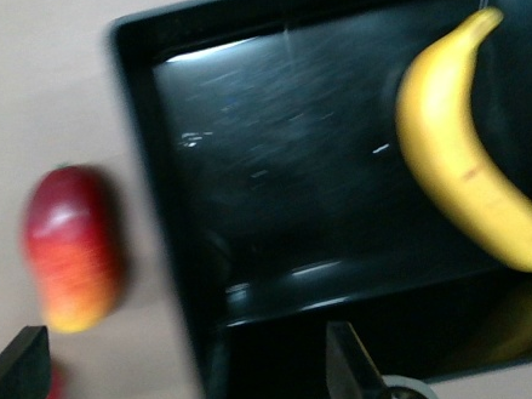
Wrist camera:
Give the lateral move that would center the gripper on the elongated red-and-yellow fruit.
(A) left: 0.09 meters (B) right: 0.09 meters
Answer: A
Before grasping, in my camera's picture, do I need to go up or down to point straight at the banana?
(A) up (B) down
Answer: A
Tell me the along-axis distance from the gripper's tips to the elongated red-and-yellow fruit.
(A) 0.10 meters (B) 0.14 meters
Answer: B
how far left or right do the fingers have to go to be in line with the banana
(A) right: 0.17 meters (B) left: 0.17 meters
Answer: A
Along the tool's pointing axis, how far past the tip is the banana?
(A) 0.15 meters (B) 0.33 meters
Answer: A
